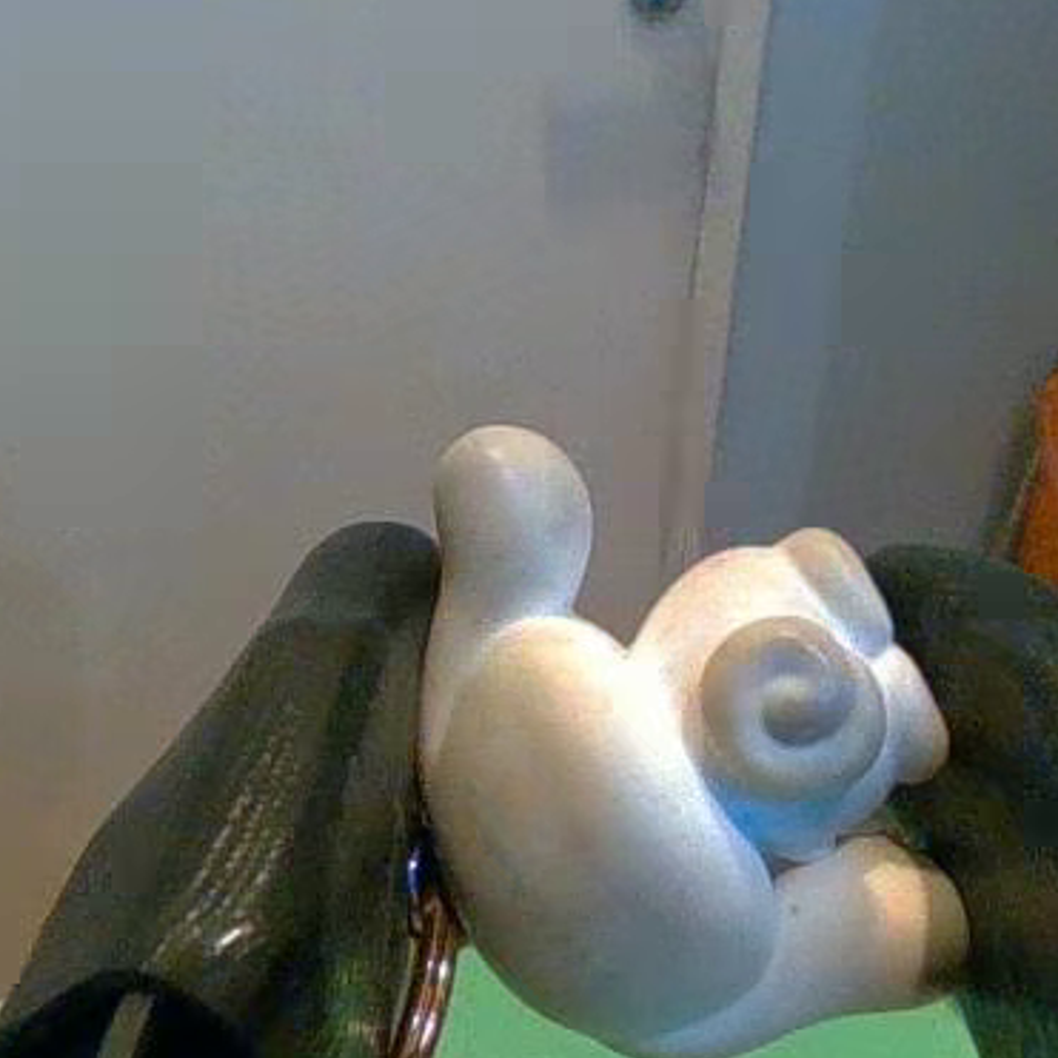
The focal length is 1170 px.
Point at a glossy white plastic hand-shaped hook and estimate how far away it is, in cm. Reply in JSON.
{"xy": [654, 814], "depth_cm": 7.1}
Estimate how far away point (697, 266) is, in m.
0.857
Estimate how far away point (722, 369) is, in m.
0.897
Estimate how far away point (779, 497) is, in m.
0.962
